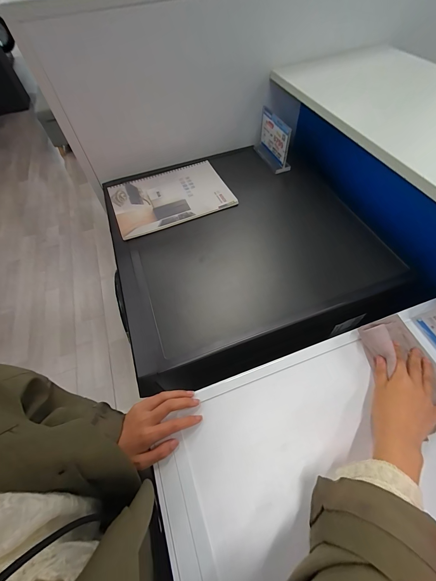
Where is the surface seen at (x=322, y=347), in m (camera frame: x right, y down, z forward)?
(0.176, 0.097, 0.426)

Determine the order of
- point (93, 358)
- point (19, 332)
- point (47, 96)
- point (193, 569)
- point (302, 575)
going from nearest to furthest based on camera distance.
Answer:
point (302, 575) < point (193, 569) < point (47, 96) < point (93, 358) < point (19, 332)

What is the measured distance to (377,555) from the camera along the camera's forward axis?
20.9cm

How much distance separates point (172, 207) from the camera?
0.646 meters

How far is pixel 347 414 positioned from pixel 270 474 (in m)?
0.140

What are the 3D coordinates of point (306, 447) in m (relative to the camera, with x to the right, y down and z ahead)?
(0.122, 0.218, 0.349)

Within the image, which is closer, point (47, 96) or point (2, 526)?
point (2, 526)

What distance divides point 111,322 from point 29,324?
69.8 centimetres

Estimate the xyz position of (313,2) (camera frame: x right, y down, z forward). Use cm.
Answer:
(26.3, -79.1, 69.2)

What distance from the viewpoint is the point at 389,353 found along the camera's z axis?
0.376m

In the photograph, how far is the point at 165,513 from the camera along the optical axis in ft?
1.052

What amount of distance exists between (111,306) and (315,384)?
5.437 ft

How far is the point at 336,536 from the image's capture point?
23.6cm

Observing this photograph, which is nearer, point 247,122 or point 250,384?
point 250,384

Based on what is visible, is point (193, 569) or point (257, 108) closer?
point (193, 569)

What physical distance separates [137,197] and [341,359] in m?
0.601

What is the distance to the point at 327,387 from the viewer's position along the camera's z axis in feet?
1.288

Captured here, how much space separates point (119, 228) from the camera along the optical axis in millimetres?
601

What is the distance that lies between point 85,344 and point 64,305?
1.627ft

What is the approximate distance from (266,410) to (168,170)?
66.7 cm

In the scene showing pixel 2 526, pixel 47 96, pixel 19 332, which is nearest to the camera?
pixel 2 526

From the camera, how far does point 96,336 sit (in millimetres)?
1649

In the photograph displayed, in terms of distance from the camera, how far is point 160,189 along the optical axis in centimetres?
68.1
